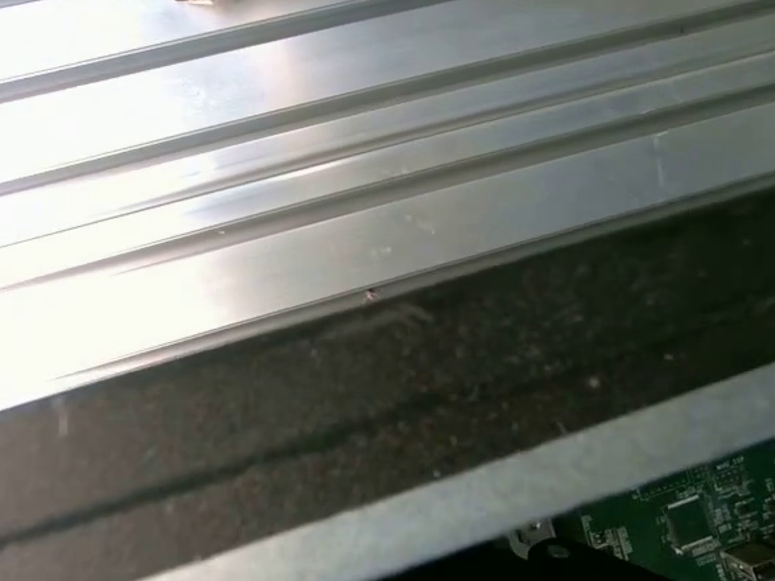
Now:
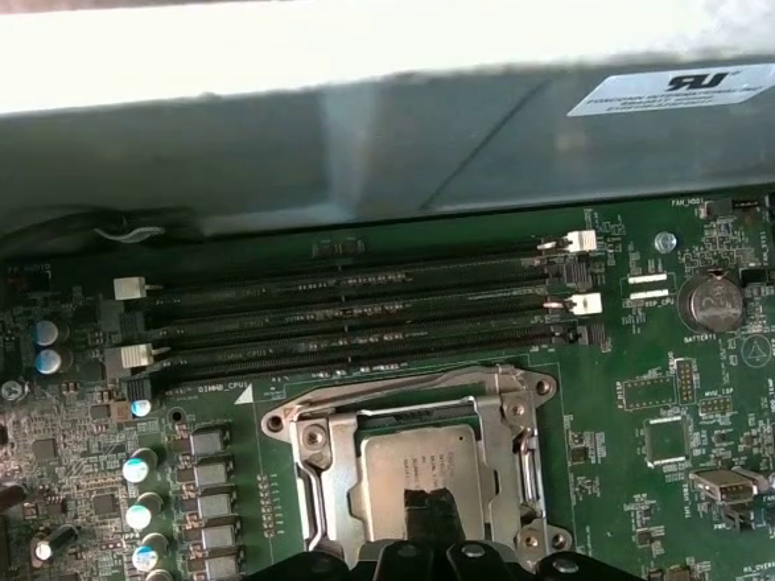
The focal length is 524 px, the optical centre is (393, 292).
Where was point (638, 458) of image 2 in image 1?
[665, 547]
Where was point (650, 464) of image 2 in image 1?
[678, 550]
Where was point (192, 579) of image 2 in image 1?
out of view
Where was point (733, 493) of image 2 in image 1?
[768, 570]
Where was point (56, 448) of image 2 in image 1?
out of view
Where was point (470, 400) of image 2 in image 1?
hidden
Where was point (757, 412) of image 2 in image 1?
[773, 476]
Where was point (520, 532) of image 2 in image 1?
out of view
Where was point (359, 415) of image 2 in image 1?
hidden
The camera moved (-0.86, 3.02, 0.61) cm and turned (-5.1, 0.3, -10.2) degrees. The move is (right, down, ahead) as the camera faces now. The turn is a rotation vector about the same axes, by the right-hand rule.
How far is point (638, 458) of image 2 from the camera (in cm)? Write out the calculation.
Match in image 1: (665, 547)
Lens distortion: small
Corrected for the turn = (665, 547) rotated by (5.1, -0.3, 10.2) degrees = (607, 532)
Shift in y = 532 - 458 = 74 px
Pixels from centre = 532 - 292 = 240 px
Depth = (focal length * move down - pixels from centre * move ahead) / shift = (524 * 3.02 - 240 * 0.61) / 74 = (1582.48 - 146.4) / 74 = 1436.08 / 74 = 19.4 cm
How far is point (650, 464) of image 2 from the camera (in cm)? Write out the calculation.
Match in image 1: (678, 550)
Lens distortion: small
Corrected for the turn = (678, 550) rotated by (5.1, -0.3, 10.2) degrees = (619, 537)
Shift in y = 537 - 464 = 73 px
Pixels from centre = 537 - 292 = 245 px
Depth = (focal length * move down - pixels from centre * move ahead) / shift = (524 * 3.02 - 245 * 0.61) / 73 = (1582.48 - 149.45) / 73 = 1433.03 / 73 = 19.6 cm
